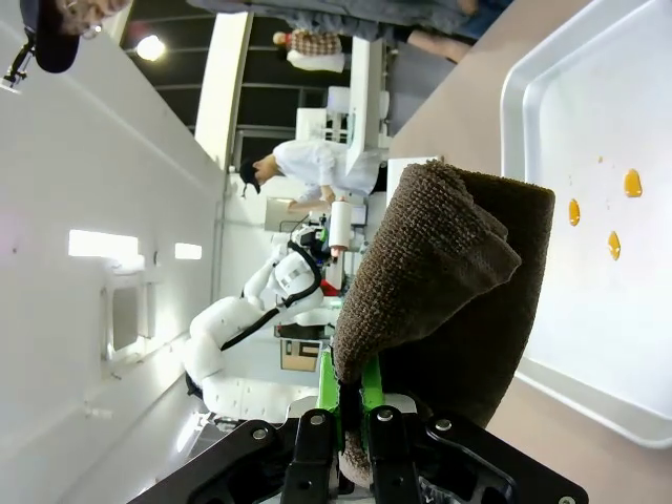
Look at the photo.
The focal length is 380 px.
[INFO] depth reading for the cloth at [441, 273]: 0.13 meters
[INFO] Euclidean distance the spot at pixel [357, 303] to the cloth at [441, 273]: 0.03 meters
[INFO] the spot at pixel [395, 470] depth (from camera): 0.09 meters
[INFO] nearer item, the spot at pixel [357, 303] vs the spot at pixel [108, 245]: the spot at pixel [357, 303]
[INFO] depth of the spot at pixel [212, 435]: 4.60 meters
